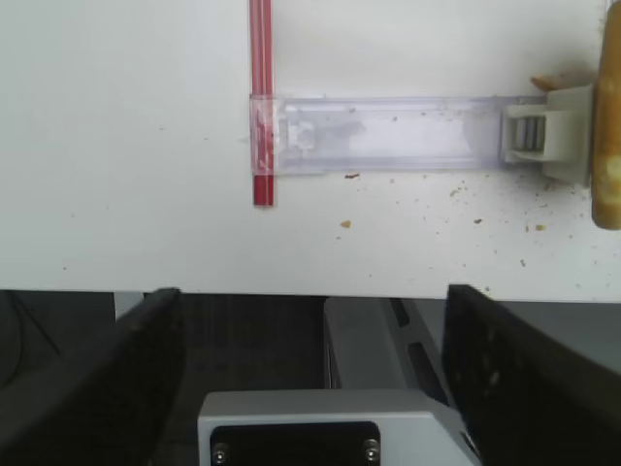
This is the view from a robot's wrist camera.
- Am I to the right of the red strip, meaning I should slide left? Reply YES or NO.
- YES
- In the eye-in-hand camera, how far vertically is the red strip from the gripper's approach line in millimetres?
- 72 mm up
- Tell me how much farther the gripper must advance to line up with the red strip. Answer in millimetres.
- 142 mm
